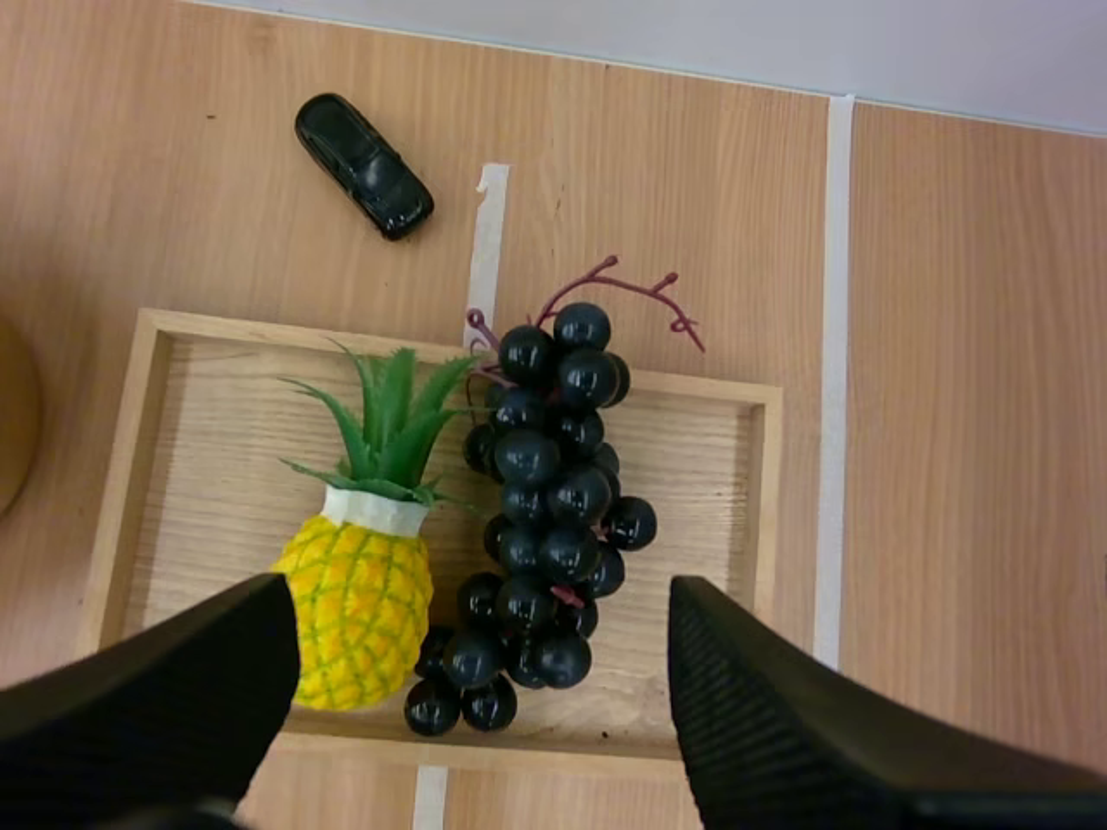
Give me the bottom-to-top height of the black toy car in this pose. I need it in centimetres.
It stands 2.2 cm high.
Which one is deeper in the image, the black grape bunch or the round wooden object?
It's the round wooden object.
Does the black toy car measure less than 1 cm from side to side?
no
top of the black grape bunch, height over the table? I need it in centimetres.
It reaches 7.6 cm.
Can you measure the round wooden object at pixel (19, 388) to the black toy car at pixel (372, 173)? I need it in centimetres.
Around 16.4 cm, point to point.
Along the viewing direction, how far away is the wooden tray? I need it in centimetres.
The wooden tray sits about 26.8 cm away.
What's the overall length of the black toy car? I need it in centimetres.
Somewhere around 6.8 cm.
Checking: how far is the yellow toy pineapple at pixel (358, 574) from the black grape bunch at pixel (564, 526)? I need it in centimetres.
The distance is about 6.9 cm.
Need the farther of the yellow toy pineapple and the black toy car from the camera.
The black toy car is further away.
